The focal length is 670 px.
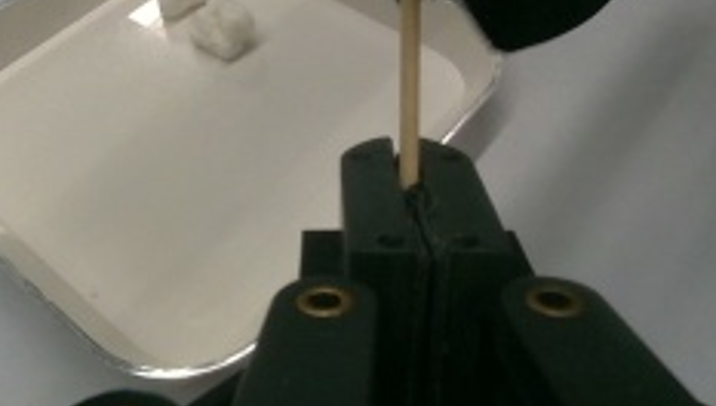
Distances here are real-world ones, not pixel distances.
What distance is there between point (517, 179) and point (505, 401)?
0.133 meters

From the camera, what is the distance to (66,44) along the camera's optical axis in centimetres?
22.9

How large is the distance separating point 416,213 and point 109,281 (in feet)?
0.390

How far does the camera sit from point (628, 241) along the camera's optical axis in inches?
7.45

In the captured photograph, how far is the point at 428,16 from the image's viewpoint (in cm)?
22.3

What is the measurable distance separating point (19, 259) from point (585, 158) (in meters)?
0.165

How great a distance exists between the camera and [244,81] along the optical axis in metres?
0.219

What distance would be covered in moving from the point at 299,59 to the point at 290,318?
167 millimetres

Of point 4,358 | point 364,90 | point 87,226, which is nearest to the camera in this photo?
point 4,358

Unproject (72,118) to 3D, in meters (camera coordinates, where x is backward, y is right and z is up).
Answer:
(-0.210, -0.092, 0.027)

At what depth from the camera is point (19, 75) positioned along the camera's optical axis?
22.1 centimetres

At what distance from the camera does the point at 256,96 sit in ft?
0.707

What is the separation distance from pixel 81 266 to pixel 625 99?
6.87 inches

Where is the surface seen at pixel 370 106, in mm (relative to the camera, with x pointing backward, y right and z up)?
(-213, 4, 31)

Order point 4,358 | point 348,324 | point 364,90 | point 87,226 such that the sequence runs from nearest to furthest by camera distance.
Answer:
point 348,324
point 4,358
point 87,226
point 364,90

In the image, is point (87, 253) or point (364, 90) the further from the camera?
point (364, 90)

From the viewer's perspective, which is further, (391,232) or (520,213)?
(520,213)

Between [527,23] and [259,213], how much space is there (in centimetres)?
12.6

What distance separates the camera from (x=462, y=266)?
0.255 ft

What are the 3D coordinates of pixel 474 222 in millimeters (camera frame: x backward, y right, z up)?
(-84, 14, -2)

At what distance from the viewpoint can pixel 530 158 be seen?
8.07 inches

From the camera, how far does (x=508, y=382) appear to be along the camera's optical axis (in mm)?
72

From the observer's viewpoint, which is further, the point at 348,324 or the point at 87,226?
the point at 87,226
